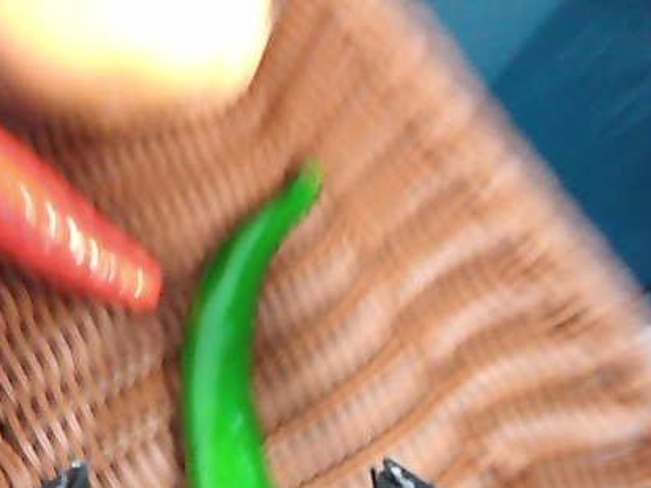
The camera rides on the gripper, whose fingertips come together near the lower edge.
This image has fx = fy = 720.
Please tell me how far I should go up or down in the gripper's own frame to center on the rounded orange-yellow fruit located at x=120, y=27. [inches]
Move the gripper 3.3 in up.
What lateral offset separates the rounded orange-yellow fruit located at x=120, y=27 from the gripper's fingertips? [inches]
Just about 1.3 in left.
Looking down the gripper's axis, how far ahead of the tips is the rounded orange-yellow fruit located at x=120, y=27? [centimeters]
Roughly 10.8 cm ahead of the tips.
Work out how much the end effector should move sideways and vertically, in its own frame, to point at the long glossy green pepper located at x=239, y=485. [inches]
It's 0.1 in right and 1.4 in down in the gripper's frame.
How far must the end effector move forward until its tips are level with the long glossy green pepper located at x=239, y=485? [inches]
About 2.3 in.
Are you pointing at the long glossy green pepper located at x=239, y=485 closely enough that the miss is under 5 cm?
yes
